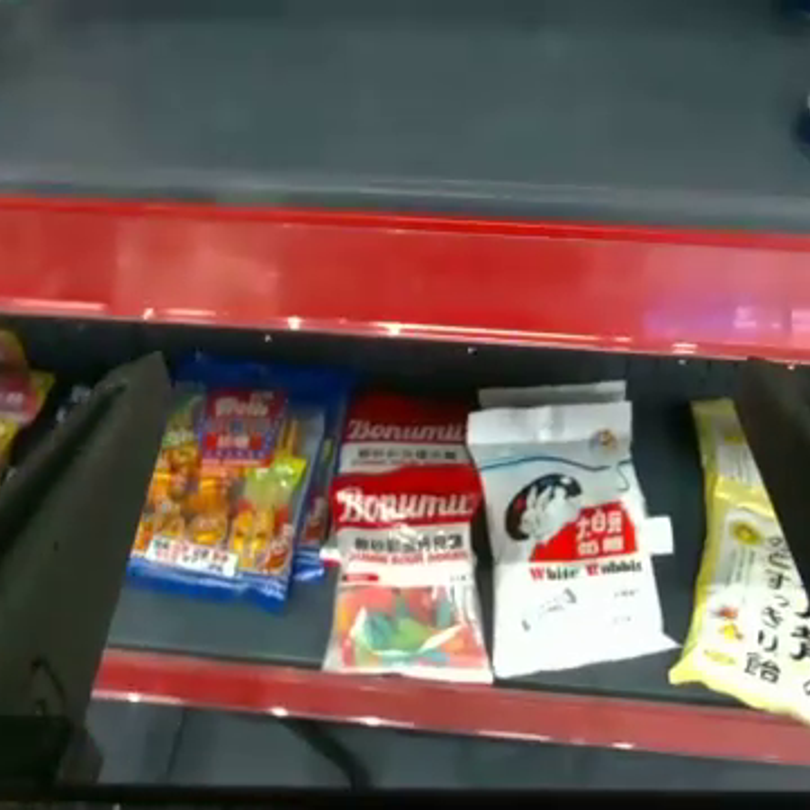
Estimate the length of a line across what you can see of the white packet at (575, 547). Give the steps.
Physical size ≈ 20.7 cm
Opposite edges: (560, 407), (588, 662)
Size in the image = √((588 - 560)² + (662 - 407)²) = 257 px
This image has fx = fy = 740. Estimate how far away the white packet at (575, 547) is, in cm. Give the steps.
Depth = focal length × physical size / size in the image = 740 × 20.7 / 257 = 59.6 cm
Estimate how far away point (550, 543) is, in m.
0.58
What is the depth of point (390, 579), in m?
0.58
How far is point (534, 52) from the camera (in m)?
0.31
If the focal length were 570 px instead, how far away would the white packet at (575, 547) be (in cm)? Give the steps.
Depth = focal length × physical size / size in the image = 570 × 20.7 / 257 = 45.9 cm
